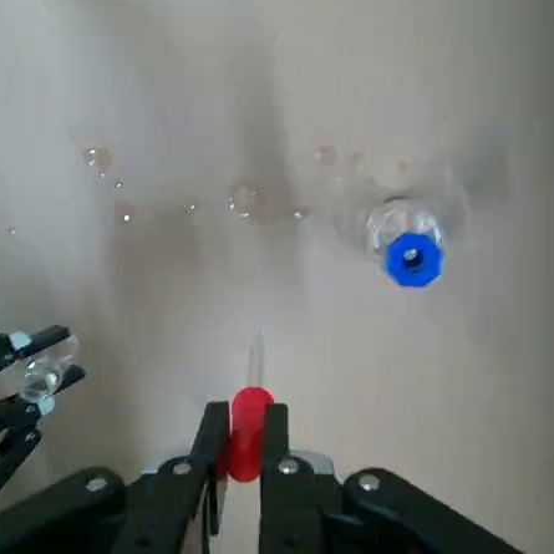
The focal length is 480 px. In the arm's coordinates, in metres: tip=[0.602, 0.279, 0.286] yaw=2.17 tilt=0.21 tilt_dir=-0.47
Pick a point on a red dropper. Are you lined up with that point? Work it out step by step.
Red dropper: at (248, 420)
Where the gripper would land: (325, 250)
Gap right in the image ≈ 0.002 m
Gap up in the image ≈ 0.006 m, after correcting for the viewing angle (in raw pixels, the point is below the landing spot)
Image right, in the arm's axes = (cos(yaw), sin(yaw)) = (cos(2.17), sin(2.17)) = (-0.564, 0.826)
Image up, in the arm's axes = (-sin(yaw), cos(yaw)) = (-0.826, -0.564)
Move = gap right · image right + gap up · image up = 0.002 · (-0.564, 0.826) + 0.006 · (-0.826, -0.564) = (-0.006, -0.002) m
Target = tip + move = (0.602, 0.279) + (-0.006, -0.002) = (0.596, 0.277) m
Distance to move = √((-0.006)² + (-0.002)²) = 0.006 m
Lined up (within 0.02 m)? 0.006 < 0.02, so yes
